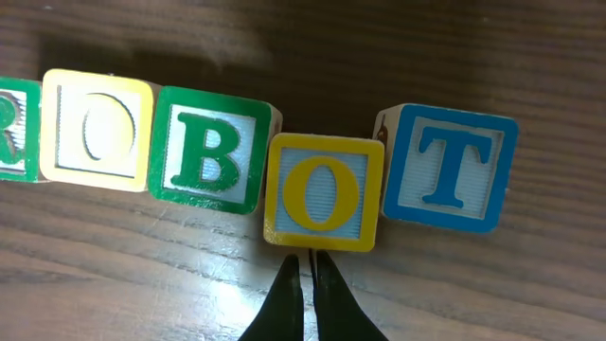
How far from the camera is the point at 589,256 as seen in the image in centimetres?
10.9

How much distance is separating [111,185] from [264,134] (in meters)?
0.04

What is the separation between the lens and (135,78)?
10.9cm

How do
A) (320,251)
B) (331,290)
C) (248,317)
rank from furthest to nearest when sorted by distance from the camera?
(248,317)
(320,251)
(331,290)

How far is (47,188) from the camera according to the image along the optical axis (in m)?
0.12

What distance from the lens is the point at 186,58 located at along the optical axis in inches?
4.22

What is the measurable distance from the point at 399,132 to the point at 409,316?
76 millimetres

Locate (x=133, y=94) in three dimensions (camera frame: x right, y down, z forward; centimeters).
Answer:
(-4.3, -1.9, 7.9)

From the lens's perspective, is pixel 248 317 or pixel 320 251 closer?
pixel 320 251

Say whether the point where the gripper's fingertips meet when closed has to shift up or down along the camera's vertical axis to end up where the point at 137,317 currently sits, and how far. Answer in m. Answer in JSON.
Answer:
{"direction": "down", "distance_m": 0.023}

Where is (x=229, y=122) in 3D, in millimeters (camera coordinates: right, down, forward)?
(-18, -12, 79)

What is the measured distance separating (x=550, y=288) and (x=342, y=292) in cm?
9.4

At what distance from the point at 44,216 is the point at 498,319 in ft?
0.58

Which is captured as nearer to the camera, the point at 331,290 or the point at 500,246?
the point at 331,290

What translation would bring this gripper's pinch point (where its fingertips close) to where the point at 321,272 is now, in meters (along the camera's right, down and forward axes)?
(0.006, -0.008, -0.015)

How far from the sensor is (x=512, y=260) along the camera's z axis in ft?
0.36

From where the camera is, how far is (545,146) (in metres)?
0.10

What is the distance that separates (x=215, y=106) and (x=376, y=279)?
0.08m

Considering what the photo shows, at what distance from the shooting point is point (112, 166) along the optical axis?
0.08 m

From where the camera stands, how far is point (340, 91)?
10.6 cm

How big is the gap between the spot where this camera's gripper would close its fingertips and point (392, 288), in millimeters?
40

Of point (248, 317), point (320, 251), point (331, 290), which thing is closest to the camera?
point (331, 290)

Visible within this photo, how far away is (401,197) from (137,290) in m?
0.10

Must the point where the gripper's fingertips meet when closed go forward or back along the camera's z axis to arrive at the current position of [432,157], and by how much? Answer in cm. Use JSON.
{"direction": "back", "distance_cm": 1.7}

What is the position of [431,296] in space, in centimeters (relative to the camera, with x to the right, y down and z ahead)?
(4.9, 4.7, 11.3)

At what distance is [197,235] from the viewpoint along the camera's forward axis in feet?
0.38
